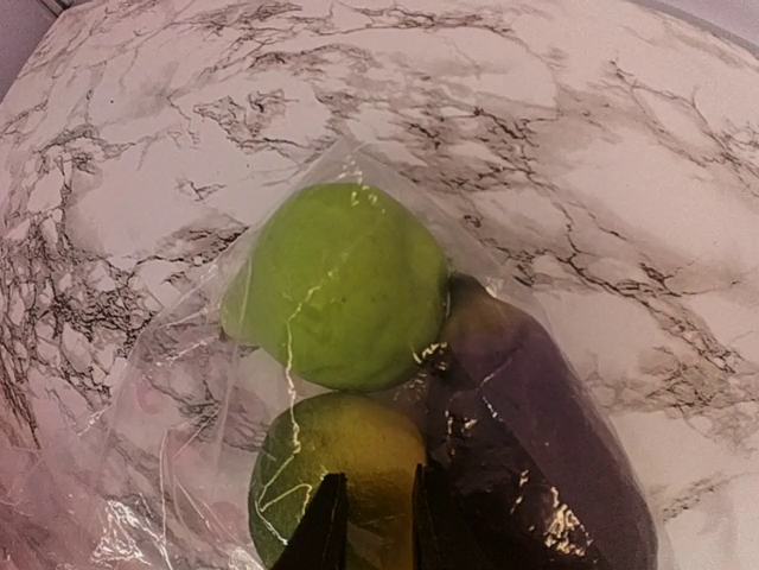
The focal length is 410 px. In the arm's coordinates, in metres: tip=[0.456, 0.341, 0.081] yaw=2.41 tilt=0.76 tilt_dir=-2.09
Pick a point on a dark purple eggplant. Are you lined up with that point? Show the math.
Dark purple eggplant: at (549, 498)
Spot straight below the gripper: (379, 486)
Gap right in the picture ≈ 0.042 m
Gap up in the picture ≈ -0.003 m
Picture right, in the arm's axes = (cos(yaw), sin(yaw)) = (cos(2.41), sin(2.41)) = (-0.744, 0.668)
Picture up, in the arm's axes = (-sin(yaw), cos(yaw)) = (-0.668, -0.744)
Move = gap right × picture right + gap up × picture up = 0.042 × (-0.744, 0.668) + (-0.003) × (-0.668, -0.744) = (-0.029, 0.030) m
Goal = tip + move = (0.456, 0.341) + (-0.029, 0.030) = (0.427, 0.371) m
Length of the move = √((-0.029)² + 0.030²) = 0.042 m
Lined up (within 0.02 m)? 0.042 ≥ 0.02, so no
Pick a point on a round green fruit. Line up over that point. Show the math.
Round green fruit: at (338, 291)
Spot straight below the gripper: (379, 486)
Gap right in the picture ≈ -0.011 m
Gap up in the picture ≈ 0.052 m
Picture right, in the arm's axes = (cos(yaw), sin(yaw)) = (cos(2.41), sin(2.41)) = (-0.744, 0.668)
Picture up, in the arm's axes = (-sin(yaw), cos(yaw)) = (-0.668, -0.744)
Move = gap right × picture right + gap up × picture up = -0.011 × (-0.744, 0.668) + 0.052 × (-0.668, -0.744) = (-0.027, -0.046) m
Goal = tip + move = (0.456, 0.341) + (-0.027, -0.046) = (0.429, 0.295) m
Length of the move = √((-0.027)² + (-0.046)²) = 0.053 m
Lined up already (within 0.02 m)? 0.053 ≥ 0.02, so no
